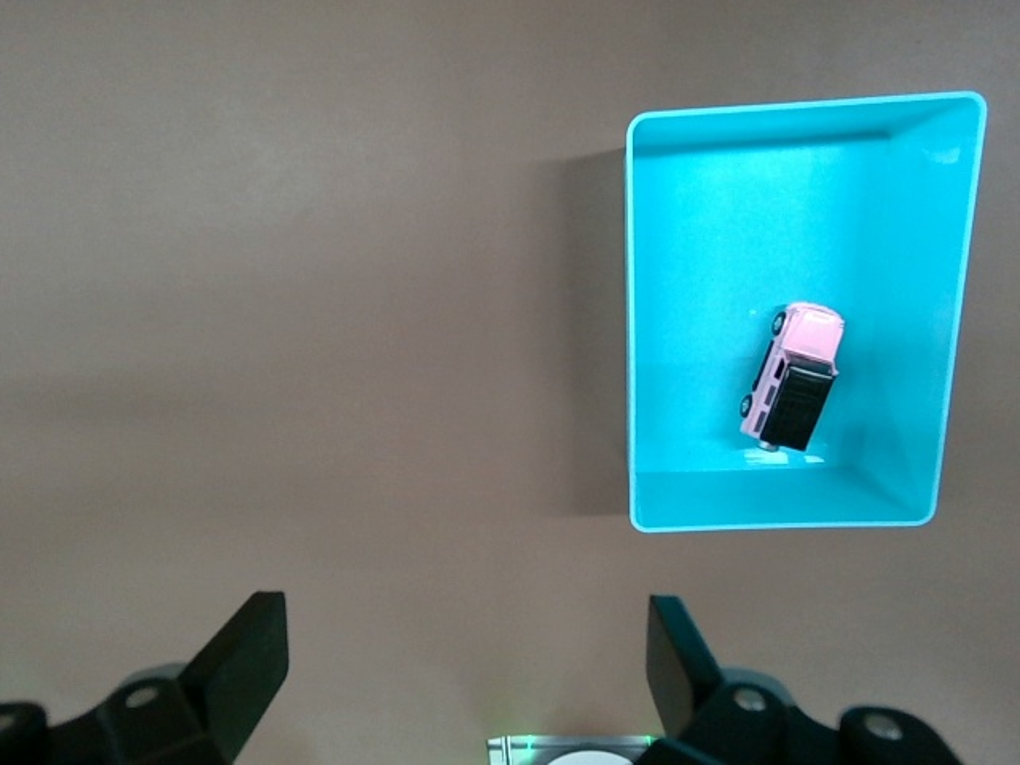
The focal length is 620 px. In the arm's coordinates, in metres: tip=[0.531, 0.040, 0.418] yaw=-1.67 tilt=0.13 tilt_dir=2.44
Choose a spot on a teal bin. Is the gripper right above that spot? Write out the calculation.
Teal bin: pixel (686, 311)
Going straight down, the gripper lands at: (529, 356)
Error right in the image ≈ 0.130 m
Error up in the image ≈ 0.039 m
Image right, in the arm's axes = (cos(yaw), sin(yaw)) = (cos(-1.67), sin(-1.67)) = (-0.099, -0.995)
Image up, in the arm's axes = (-sin(yaw), cos(yaw)) = (0.995, -0.099)
Move = error right * image right + error up * image up = 0.130 * (-0.099, -0.995) + 0.039 * (0.995, -0.099) = (0.026, -0.133) m
Target = tip + move = (0.531, 0.040) + (0.026, -0.133) = (0.557, -0.093) m
Length of the move = sqrt(0.026^2 + (-0.133)^2) = 0.136 m
Lined up (within 0.02 m)? 0.136 >= 0.02, so no
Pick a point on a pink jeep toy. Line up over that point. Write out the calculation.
Pink jeep toy: pixel (792, 375)
Going straight down, the gripper lands at: (529, 356)
Error right in the image ≈ 0.208 m
Error up in the image ≈ -0.006 m
Image right, in the arm's axes = (cos(yaw), sin(yaw)) = (cos(-1.67), sin(-1.67)) = (-0.099, -0.995)
Image up, in the arm's axes = (-sin(yaw), cos(yaw)) = (0.995, -0.099)
Move = error right * image right + error up * image up = 0.208 * (-0.099, -0.995) + (-0.006) * (0.995, -0.099) = (-0.027, -0.206) m
Target = tip + move = (0.531, 0.040) + (-0.027, -0.206) = (0.504, -0.166) m
Length of the move = sqrt((-0.027)^2 + (-0.206)^2) = 0.208 m
Lined up before the move (within 0.02 m)? 0.208 >= 0.02, so no
